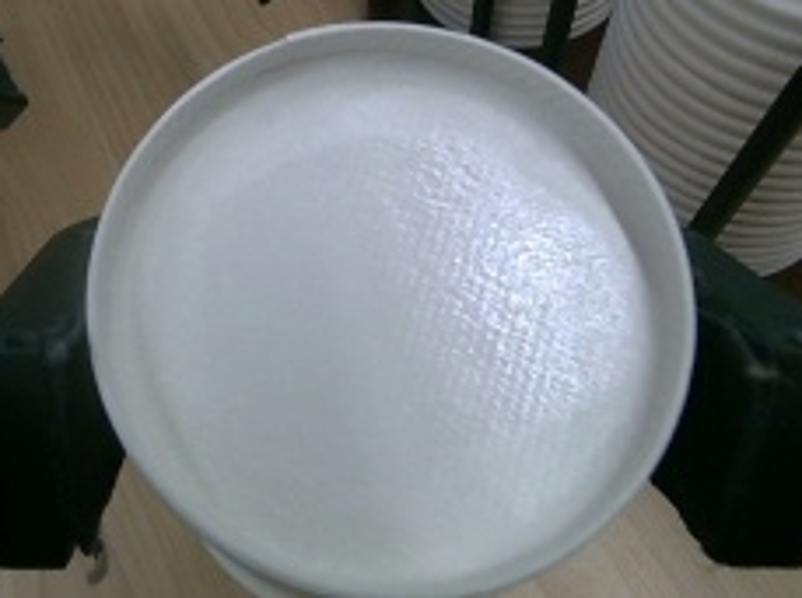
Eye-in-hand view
Question: Along the viewing direction, how far away is the white paper cup at column 390, row 330? I need it in mm. Leave out the unit.
Answer: 75

Question: check: width of the white paper cup at column 390, row 330 < 100 mm?
Answer: Yes

